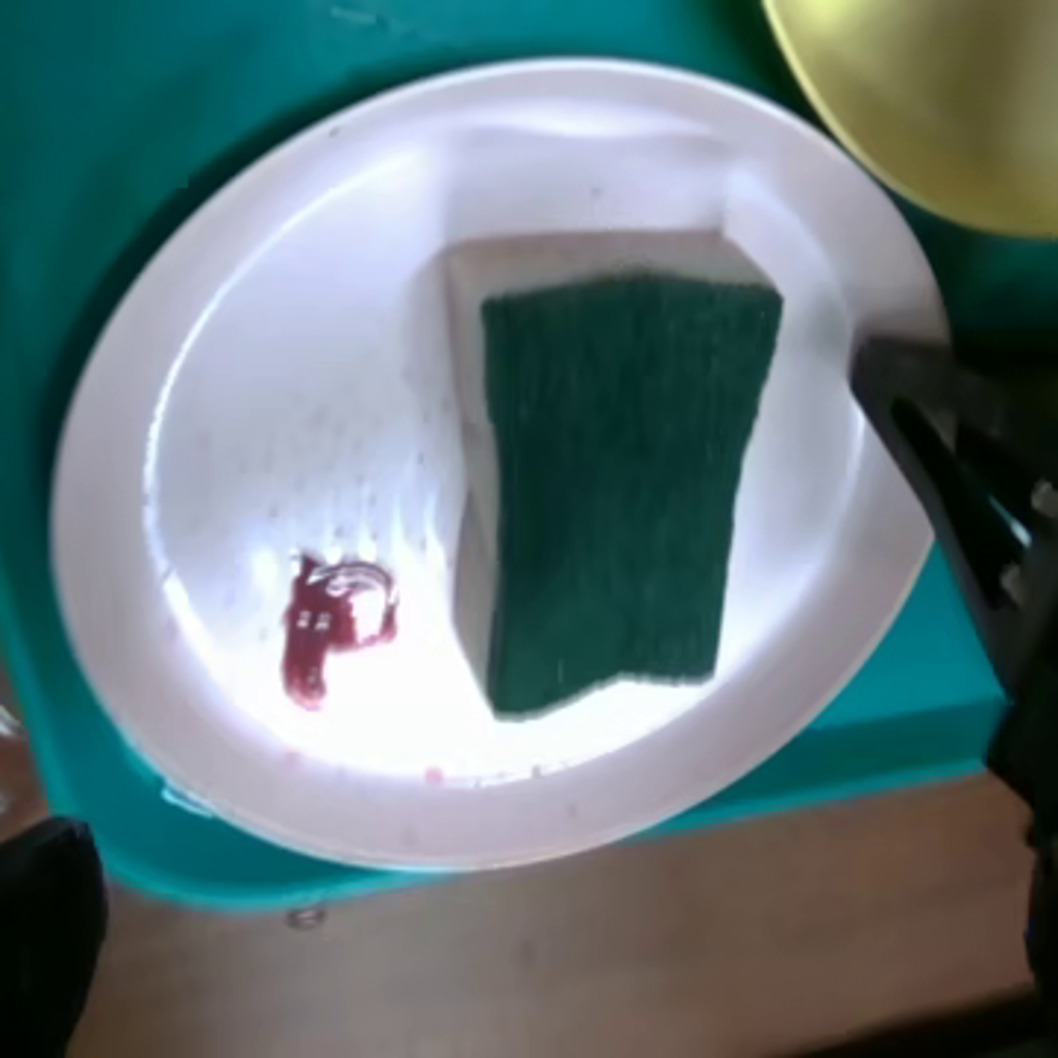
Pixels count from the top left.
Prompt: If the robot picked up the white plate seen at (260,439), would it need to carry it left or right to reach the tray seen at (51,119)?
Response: left

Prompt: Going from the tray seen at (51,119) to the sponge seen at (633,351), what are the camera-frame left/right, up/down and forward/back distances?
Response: right 0.094 meters; down 0.035 meters; forward 0.016 meters

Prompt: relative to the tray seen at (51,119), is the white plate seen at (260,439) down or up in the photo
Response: down

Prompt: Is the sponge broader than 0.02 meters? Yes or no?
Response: yes

